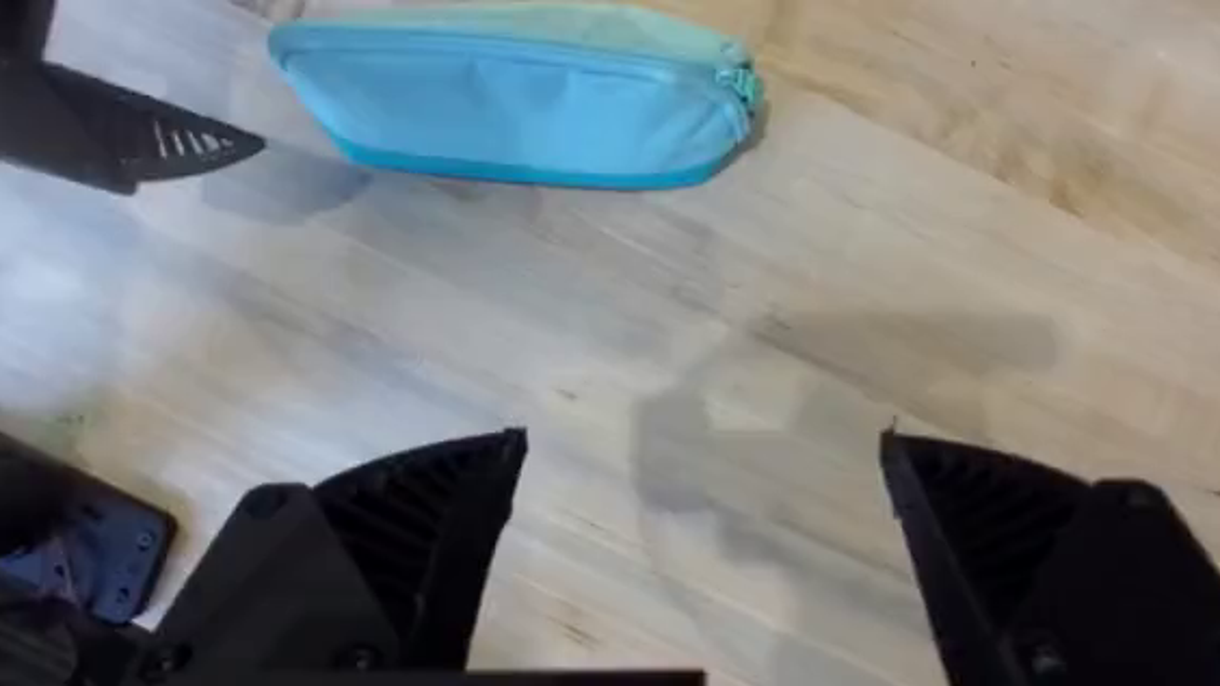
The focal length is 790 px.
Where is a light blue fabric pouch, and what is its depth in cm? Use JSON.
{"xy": [535, 94], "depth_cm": 37.1}
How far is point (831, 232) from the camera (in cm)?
44.2
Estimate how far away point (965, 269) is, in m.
0.439
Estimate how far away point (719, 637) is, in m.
0.459
